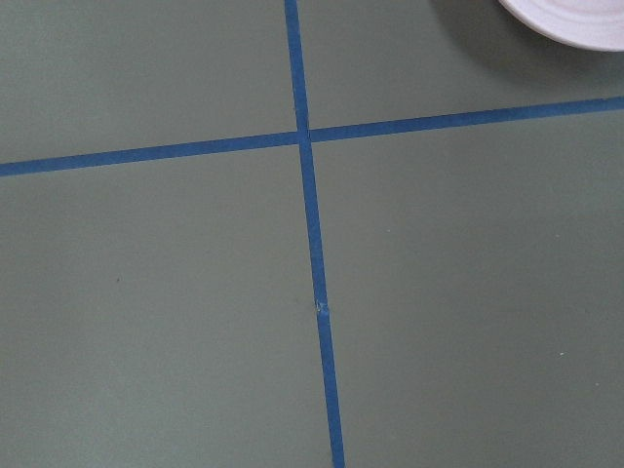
viewer distance to the point at (344,73) - 0.36 m
depth at the point at (298,209) - 0.36 m
true distance the point at (344,73) to the point at (298,209) - 0.11 m
Distance (the point at (233,241), the point at (527,130)) - 0.25 m
camera-to-point at (527,130) distance - 0.36 m
the point at (233,241) depth value - 0.36 m
range to the point at (505,357) - 0.36 m
